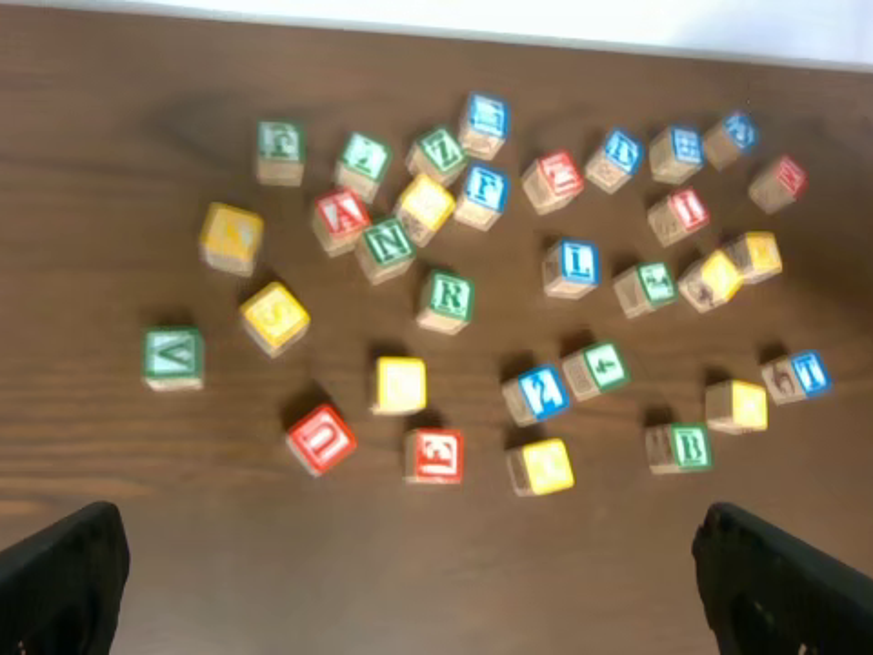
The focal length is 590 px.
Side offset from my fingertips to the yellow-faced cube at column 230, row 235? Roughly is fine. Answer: Estimate: 11 cm left.
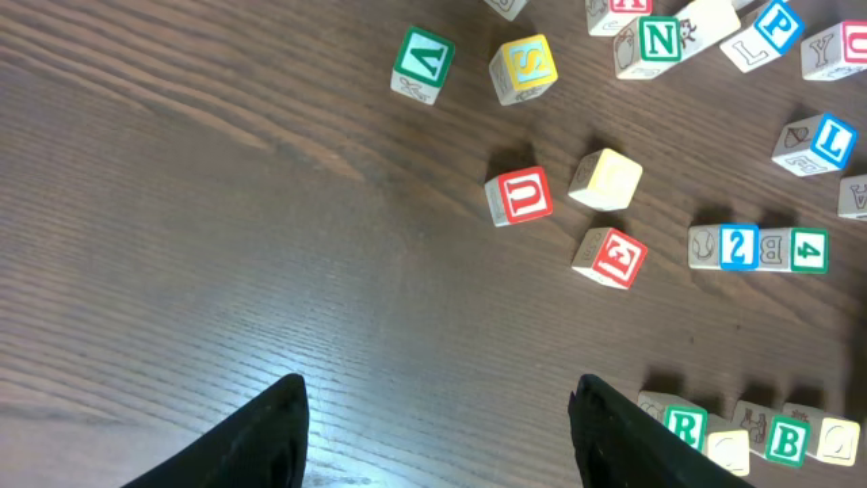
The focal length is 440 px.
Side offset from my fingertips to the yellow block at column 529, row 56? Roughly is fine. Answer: Estimate: 6 cm right.
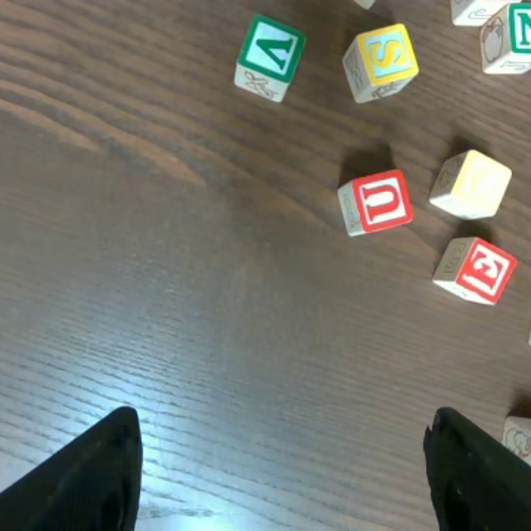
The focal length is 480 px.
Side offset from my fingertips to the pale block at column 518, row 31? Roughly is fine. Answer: Estimate: 14 cm right.
